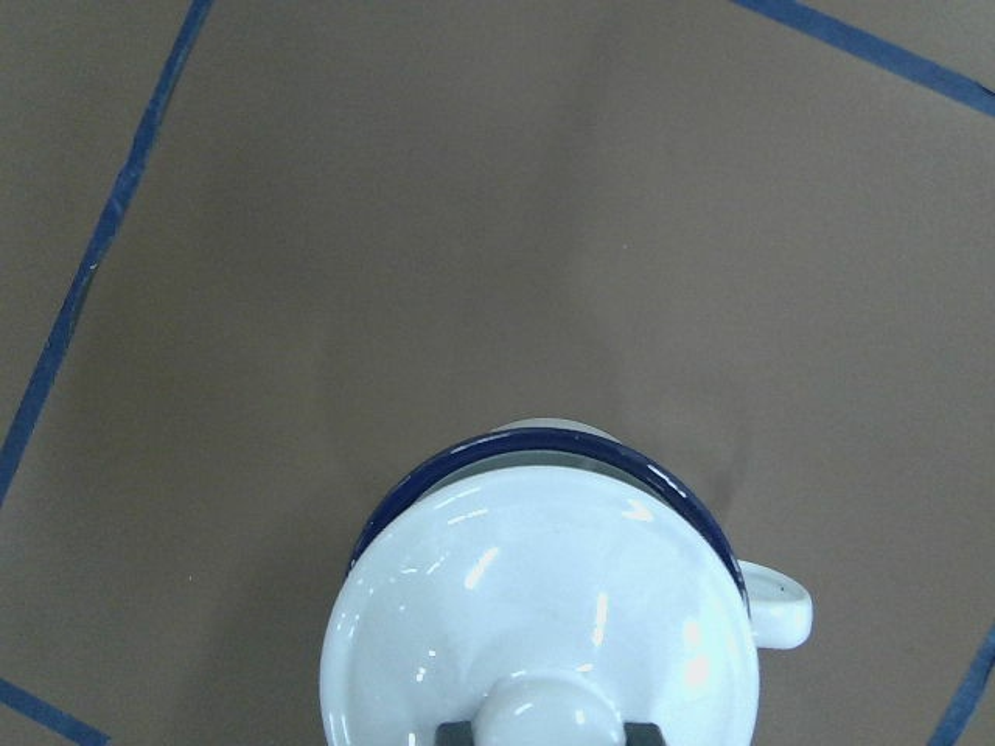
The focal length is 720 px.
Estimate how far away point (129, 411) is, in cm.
30.4
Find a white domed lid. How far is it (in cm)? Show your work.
Location: (540, 574)
Endpoints: (335, 606), (743, 606)
Span in the image = 743 - 335 = 408 px
True span ~ 8.7 cm
Distance from the camera = focal length * true span / span in the image = 720 * 8.7 / 408 = 15.4 cm
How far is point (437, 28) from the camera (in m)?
0.287
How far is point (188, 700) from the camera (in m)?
0.305
